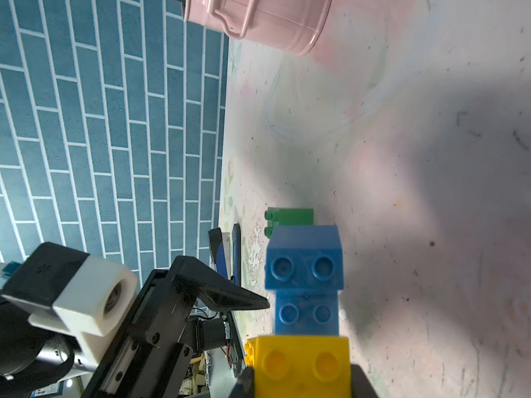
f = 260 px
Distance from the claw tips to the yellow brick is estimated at 17 millimeters.
